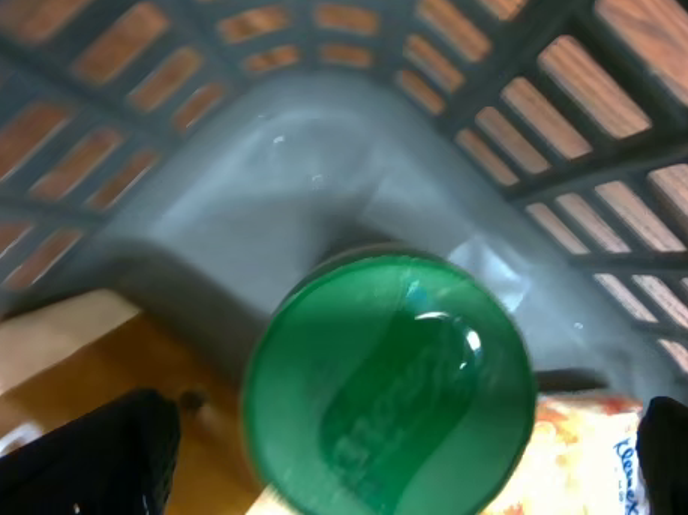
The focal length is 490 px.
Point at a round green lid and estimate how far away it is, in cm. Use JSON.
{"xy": [391, 388], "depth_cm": 10.6}
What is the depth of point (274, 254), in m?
0.19
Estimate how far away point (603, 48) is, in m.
0.09
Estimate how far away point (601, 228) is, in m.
0.15
